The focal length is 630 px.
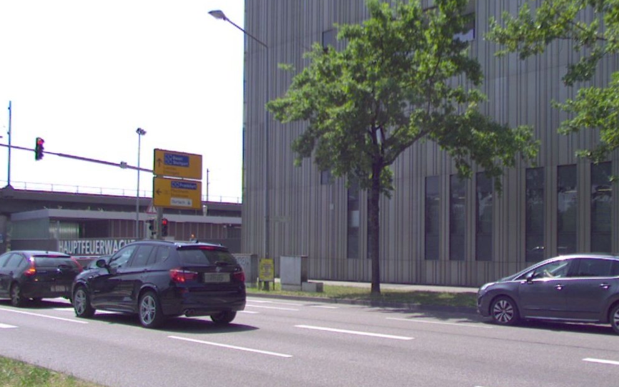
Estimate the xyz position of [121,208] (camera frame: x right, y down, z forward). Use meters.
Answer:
(-20.72, 1.73, 71.27)

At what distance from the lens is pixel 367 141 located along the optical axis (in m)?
22.9

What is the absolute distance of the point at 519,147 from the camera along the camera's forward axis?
2083 centimetres

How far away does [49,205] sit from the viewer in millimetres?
66792

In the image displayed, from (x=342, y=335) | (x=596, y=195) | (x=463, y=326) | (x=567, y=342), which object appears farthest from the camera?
(x=596, y=195)

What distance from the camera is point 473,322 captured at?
46.3 feet

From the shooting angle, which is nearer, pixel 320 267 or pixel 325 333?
pixel 325 333

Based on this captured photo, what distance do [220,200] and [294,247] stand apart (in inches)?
1745

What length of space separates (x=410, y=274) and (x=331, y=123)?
9531 millimetres

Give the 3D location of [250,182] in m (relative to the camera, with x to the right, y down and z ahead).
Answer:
(-3.30, -0.58, 36.53)

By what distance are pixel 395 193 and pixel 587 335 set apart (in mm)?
17634

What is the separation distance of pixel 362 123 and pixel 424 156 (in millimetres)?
9543

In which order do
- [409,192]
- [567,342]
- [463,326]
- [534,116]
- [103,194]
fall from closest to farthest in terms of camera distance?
[567,342], [463,326], [534,116], [409,192], [103,194]

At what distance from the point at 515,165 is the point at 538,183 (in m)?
3.37

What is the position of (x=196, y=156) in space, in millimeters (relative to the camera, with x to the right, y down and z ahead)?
(-5385, -1714, 30812)

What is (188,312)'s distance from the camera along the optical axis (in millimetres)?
11458

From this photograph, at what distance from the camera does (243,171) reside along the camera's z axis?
122ft

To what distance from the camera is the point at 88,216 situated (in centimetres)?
5748

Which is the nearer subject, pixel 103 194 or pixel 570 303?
pixel 570 303

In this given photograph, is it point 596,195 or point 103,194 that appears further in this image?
point 103,194

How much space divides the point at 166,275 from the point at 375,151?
1099 centimetres

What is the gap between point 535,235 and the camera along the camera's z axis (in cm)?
2391

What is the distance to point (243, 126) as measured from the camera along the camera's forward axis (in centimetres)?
3726
